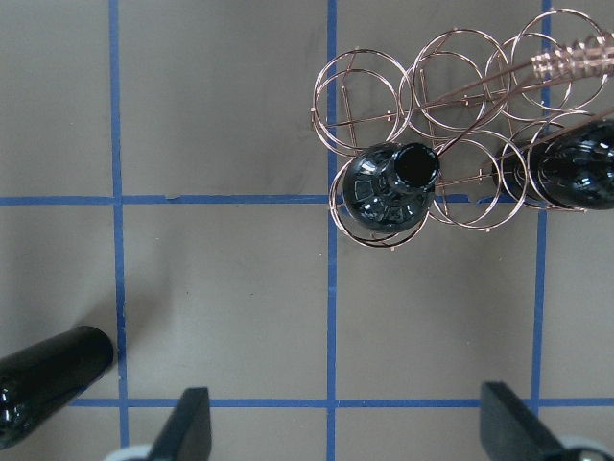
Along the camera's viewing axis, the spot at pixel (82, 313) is 513 mm out.
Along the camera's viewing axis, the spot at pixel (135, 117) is 496 mm out.
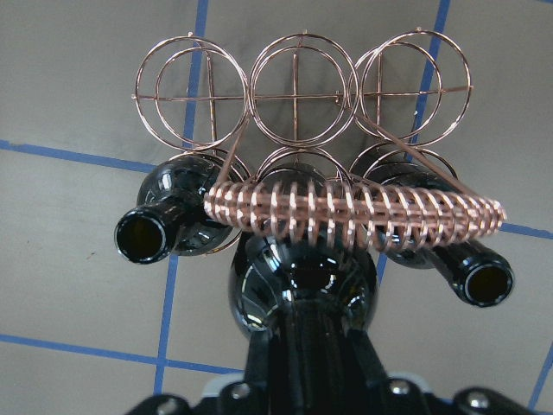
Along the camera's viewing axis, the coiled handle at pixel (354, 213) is 119 mm out.
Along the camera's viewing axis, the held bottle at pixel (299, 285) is 166 mm out.
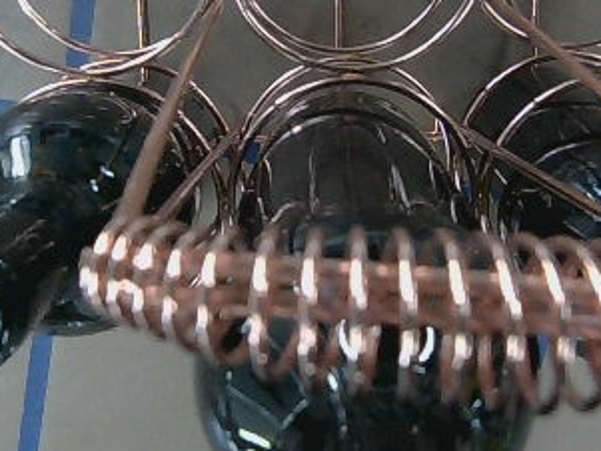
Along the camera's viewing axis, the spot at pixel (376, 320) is 103 mm out.
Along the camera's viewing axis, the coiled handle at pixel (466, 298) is 102 mm out.
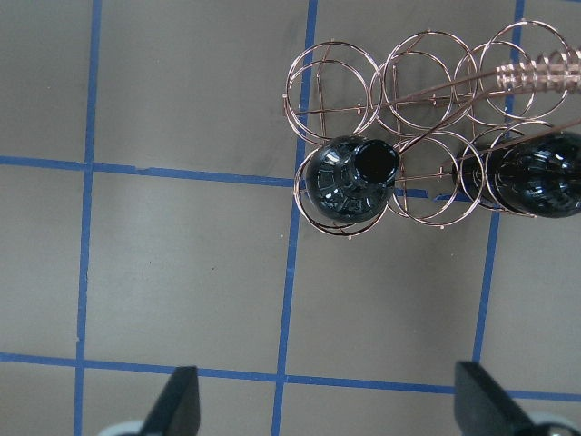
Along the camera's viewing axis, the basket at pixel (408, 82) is 482 mm out.
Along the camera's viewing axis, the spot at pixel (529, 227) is 500 mm out.
